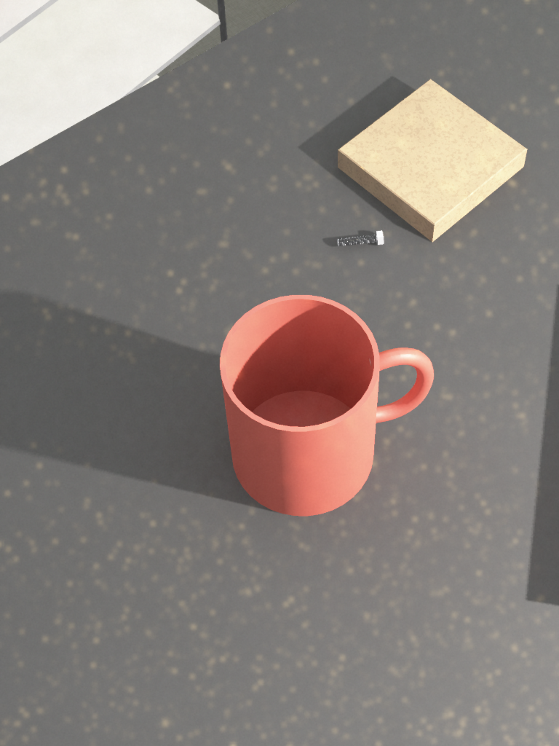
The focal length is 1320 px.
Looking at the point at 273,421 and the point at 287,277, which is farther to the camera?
the point at 287,277

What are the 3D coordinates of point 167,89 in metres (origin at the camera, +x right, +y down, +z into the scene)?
(-0.084, -0.213, 0.992)

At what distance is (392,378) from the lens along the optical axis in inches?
33.77

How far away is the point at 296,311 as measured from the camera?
0.77 metres

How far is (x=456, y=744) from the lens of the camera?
2.415ft

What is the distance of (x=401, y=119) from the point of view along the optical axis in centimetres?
94.3

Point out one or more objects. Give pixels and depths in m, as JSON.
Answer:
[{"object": "box", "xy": [431, 159], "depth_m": 0.923}, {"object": "bolt", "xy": [362, 240], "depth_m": 0.907}]

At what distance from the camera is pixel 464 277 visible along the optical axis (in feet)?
2.94

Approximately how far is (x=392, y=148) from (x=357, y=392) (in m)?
0.21

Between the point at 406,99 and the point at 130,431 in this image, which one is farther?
the point at 406,99

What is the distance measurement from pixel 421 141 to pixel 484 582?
0.32 meters

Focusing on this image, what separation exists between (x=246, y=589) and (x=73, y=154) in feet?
1.19

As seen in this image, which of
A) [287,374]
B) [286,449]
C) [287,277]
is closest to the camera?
[286,449]

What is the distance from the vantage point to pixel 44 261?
0.91 m

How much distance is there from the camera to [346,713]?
0.75 meters

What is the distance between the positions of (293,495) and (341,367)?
8.5cm

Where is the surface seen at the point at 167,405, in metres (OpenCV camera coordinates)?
(-0.073, 0.021, 0.852)

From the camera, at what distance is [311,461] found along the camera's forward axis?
747mm
